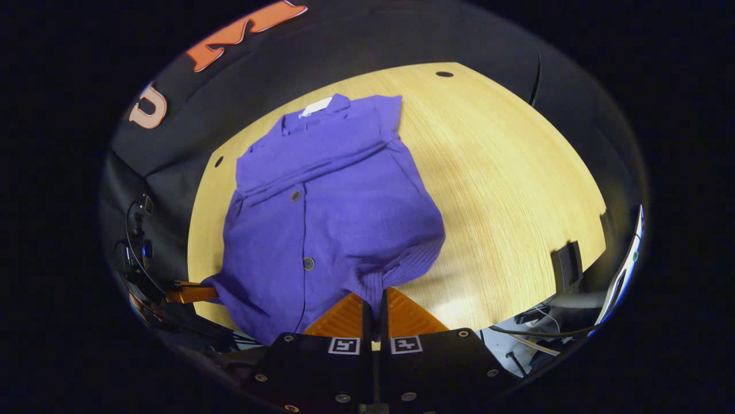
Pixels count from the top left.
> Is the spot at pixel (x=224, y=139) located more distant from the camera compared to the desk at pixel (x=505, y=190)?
yes
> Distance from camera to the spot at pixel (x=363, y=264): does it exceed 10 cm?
yes
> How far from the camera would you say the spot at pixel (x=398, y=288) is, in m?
0.199 m or so.
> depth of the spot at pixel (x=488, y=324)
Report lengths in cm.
I'd estimate 14.9 cm.
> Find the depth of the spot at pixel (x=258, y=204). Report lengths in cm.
That's 29.9 cm.
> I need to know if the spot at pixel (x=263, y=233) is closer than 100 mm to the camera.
no
